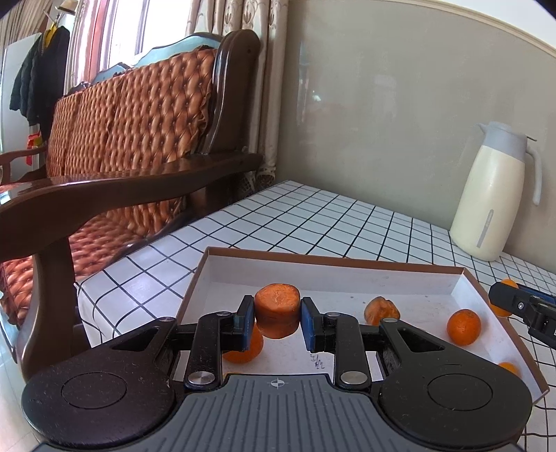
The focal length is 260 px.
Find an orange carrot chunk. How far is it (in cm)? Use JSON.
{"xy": [277, 311], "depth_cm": 13.5}
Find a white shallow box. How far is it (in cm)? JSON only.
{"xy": [348, 275], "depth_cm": 28.4}
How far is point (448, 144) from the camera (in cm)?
48.1
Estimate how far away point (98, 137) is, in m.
0.770
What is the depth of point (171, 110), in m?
0.571
